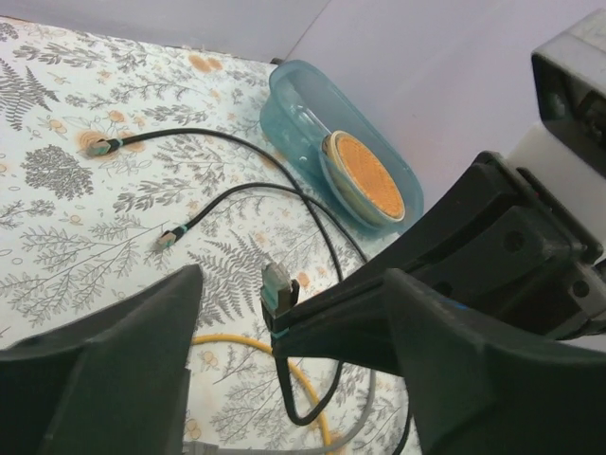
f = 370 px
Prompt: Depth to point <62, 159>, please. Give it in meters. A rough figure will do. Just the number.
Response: 0.36

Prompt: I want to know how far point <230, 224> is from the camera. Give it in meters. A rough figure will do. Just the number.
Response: 0.47

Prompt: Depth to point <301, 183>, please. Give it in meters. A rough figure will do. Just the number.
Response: 0.62

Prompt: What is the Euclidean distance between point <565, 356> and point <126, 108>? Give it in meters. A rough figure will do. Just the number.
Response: 0.49

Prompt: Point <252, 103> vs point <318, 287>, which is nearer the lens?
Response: point <318, 287>

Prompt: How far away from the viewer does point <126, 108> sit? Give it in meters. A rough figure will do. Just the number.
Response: 0.45

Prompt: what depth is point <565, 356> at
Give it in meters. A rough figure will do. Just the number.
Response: 0.06

